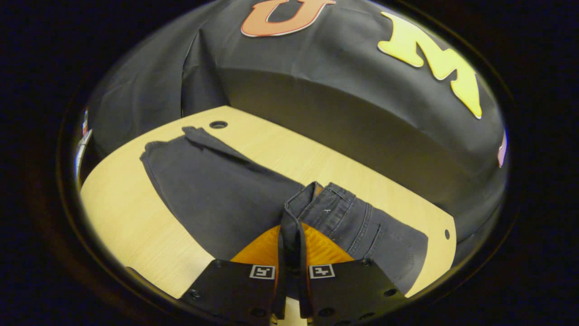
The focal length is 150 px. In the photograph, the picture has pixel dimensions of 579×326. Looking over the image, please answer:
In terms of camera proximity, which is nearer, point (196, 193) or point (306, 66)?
point (196, 193)

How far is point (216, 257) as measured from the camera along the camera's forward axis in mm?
112

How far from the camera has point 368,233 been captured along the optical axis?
0.523 ft

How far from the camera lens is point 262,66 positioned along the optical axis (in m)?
0.330

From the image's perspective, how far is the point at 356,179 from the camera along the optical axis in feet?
1.029

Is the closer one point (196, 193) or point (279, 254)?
point (279, 254)

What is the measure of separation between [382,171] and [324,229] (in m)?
0.310

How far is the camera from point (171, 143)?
0.234m

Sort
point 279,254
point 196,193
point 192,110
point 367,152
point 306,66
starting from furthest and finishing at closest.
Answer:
point 192,110 → point 367,152 → point 306,66 → point 196,193 → point 279,254

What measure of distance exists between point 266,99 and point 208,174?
0.321 m

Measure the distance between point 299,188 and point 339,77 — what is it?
0.298 m

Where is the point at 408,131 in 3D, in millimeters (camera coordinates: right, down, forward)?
(281, -95, 250)

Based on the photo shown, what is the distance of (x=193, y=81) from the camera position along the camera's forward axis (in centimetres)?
40.6

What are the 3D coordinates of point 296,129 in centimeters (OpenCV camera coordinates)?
(2.0, -12.6, 42.1)

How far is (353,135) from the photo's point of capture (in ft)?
1.126

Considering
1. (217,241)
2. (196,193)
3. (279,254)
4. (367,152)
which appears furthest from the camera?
(367,152)

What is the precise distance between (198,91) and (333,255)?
71.7 cm

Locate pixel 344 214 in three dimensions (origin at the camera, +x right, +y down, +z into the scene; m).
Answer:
(0.075, 0.074, 0.180)

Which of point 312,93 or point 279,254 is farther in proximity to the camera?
point 312,93

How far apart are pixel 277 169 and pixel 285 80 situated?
27.7 centimetres

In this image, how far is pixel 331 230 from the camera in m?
0.156

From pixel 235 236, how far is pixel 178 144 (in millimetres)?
245

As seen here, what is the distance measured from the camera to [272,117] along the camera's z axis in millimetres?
437
